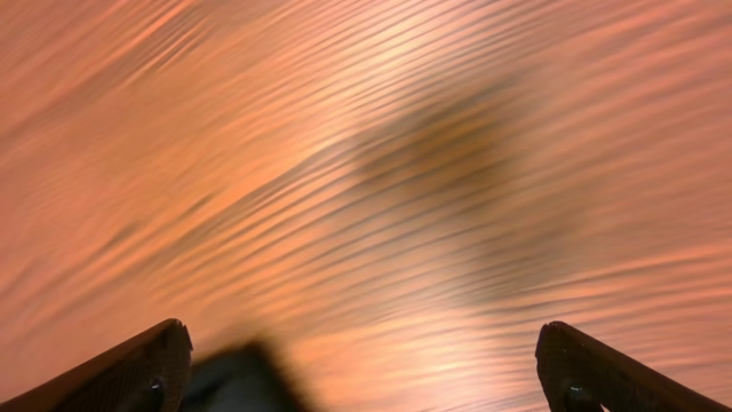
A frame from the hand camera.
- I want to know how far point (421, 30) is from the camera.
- Roughly 0.188m from the viewpoint.
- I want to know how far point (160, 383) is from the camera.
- Roughly 0.082m from the viewpoint.
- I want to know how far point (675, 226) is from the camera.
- Roughly 0.192m from the viewpoint.
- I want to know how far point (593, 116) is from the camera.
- Roughly 0.185m from the viewpoint.
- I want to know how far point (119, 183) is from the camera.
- Roughly 0.248m from the viewpoint.
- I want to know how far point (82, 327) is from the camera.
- Roughly 0.293m from the viewpoint.
